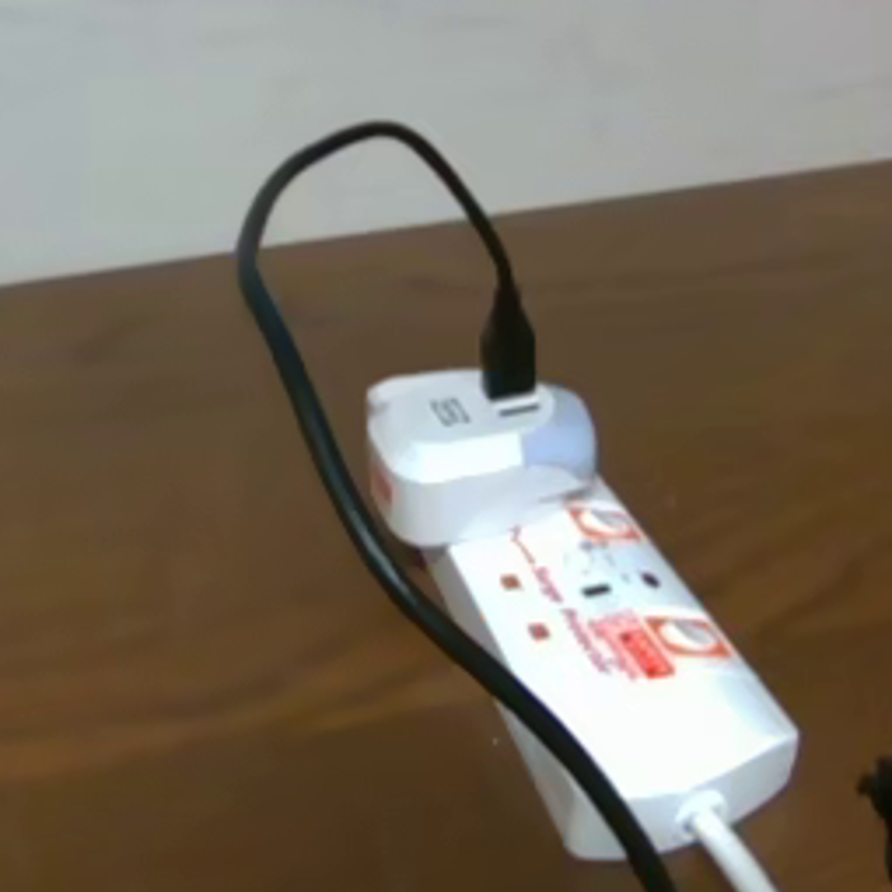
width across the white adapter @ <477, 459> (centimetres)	7.0
